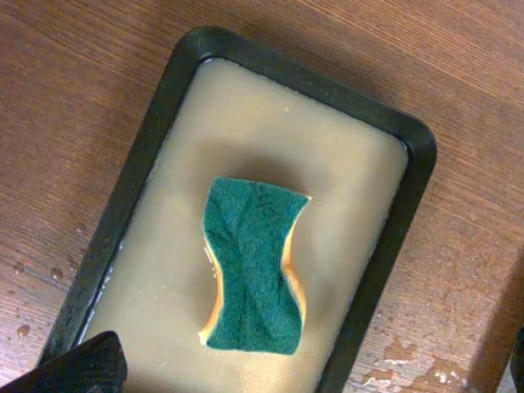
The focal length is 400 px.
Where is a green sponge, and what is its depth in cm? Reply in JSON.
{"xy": [251, 209], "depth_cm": 26.5}
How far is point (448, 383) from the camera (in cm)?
32.1
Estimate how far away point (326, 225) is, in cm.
30.2
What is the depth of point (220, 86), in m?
0.291
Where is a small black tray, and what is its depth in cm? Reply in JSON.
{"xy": [211, 41], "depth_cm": 26.7}
